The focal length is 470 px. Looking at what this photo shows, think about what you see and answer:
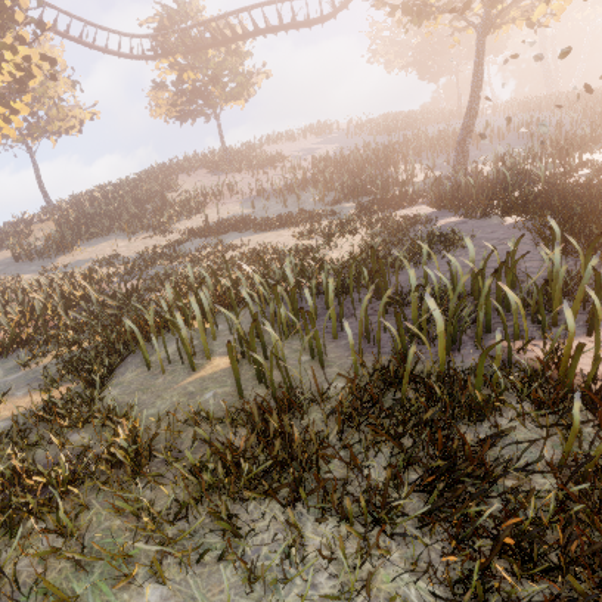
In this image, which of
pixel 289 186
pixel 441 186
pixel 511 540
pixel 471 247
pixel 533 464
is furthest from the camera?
pixel 289 186

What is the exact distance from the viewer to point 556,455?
4.36 metres

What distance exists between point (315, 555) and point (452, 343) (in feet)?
12.5

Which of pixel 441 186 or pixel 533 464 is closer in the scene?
pixel 533 464

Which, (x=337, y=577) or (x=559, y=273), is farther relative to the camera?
(x=559, y=273)

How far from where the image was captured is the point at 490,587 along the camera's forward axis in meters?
2.99

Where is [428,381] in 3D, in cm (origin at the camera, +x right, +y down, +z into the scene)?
(128, 84, 490)

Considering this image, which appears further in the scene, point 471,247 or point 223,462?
point 471,247

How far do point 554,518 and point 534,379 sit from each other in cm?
182

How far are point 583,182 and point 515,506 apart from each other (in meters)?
15.2

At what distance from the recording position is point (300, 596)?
9.86ft

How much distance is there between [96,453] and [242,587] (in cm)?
276

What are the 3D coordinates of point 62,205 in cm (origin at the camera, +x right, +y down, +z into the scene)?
(-1816, -710, 3528)

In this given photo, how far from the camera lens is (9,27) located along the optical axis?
19794 mm

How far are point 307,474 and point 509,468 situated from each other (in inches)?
68.8

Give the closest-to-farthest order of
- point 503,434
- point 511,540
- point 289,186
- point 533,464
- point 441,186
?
point 511,540, point 533,464, point 503,434, point 441,186, point 289,186

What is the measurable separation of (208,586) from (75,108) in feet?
124

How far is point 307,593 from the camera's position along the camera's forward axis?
2.96 metres

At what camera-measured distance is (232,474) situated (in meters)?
4.15

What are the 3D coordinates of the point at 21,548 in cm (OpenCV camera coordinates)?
(-235, 207, 357)

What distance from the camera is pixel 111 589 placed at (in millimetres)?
3122

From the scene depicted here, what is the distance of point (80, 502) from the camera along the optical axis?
397 cm

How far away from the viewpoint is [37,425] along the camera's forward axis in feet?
19.1
